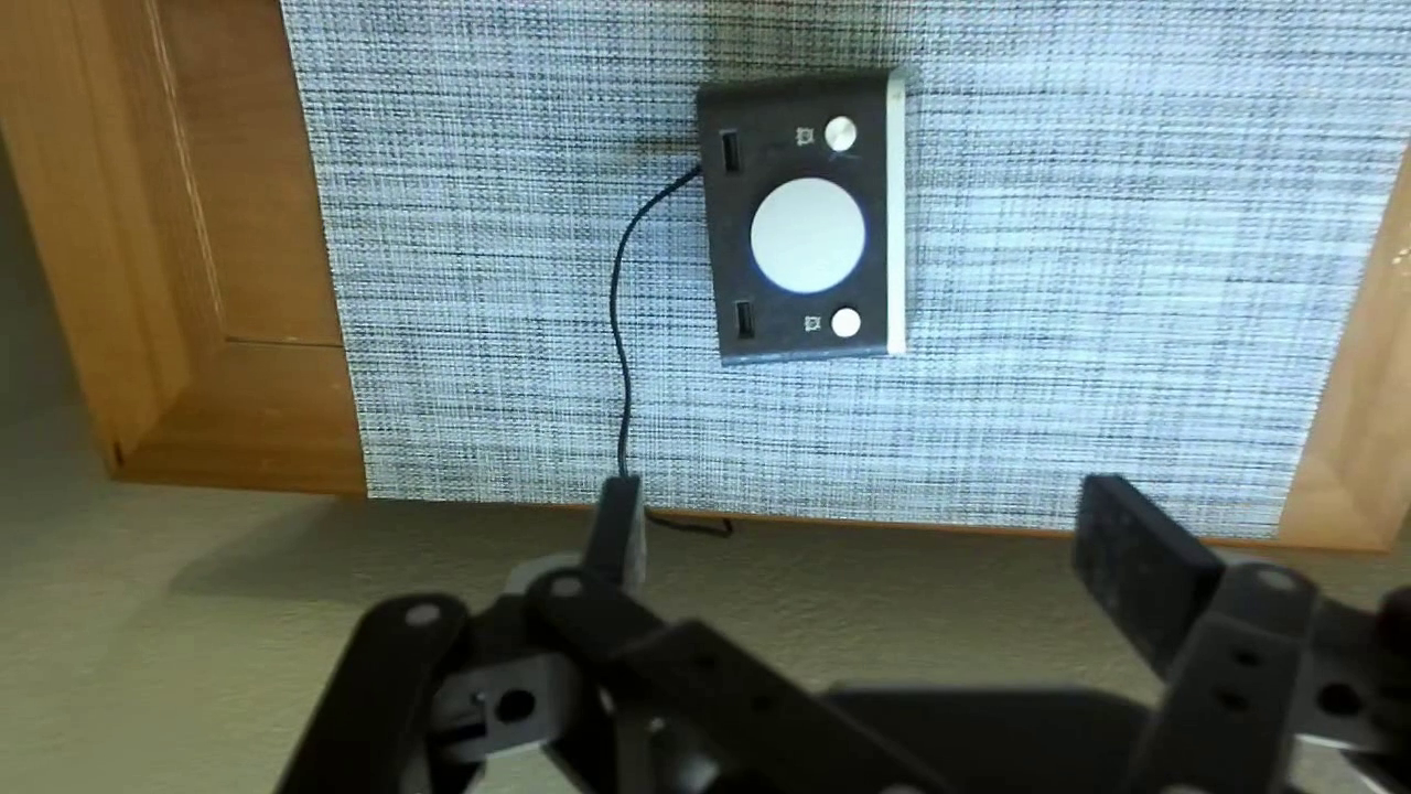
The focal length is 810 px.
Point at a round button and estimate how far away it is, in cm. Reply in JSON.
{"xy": [806, 229], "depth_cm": 27.3}
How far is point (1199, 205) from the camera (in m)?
0.33
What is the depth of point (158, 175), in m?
0.36
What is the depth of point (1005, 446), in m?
0.38
